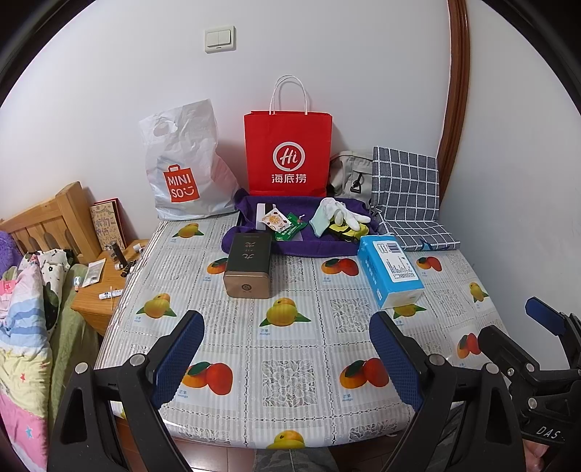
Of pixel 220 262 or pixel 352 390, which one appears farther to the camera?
pixel 220 262

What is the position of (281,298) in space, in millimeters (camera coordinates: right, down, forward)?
(-10, 87, 413)

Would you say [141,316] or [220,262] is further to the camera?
[220,262]

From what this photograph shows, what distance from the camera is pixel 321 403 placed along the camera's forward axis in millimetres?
267

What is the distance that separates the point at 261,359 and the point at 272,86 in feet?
2.224

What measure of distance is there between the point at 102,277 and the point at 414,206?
3.663 ft

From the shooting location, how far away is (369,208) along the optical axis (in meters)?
0.615

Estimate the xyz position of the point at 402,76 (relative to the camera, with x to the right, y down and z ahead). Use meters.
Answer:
(0.379, -0.573, 0.482)

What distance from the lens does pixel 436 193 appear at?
58.8 centimetres

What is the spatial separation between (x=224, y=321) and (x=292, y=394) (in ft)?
0.558

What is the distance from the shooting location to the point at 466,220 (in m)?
0.607

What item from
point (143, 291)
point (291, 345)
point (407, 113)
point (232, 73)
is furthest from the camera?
point (407, 113)

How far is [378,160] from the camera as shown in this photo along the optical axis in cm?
52.9

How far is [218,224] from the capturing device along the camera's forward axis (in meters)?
0.580

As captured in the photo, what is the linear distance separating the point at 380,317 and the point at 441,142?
0.882 metres

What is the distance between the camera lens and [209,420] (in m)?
0.237

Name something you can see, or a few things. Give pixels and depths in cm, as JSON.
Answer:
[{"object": "checked cushion", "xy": [406, 189], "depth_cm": 57.2}, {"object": "dark tea tin", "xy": [248, 269], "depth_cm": 37.9}, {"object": "grey bag", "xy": [347, 173], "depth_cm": 61.3}, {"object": "pale blue cloth", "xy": [319, 223], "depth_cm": 54.5}, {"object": "green packet", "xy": [289, 231], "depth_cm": 53.7}, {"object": "blue tissue pack", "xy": [390, 269], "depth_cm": 39.1}]

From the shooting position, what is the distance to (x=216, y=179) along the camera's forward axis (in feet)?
1.696
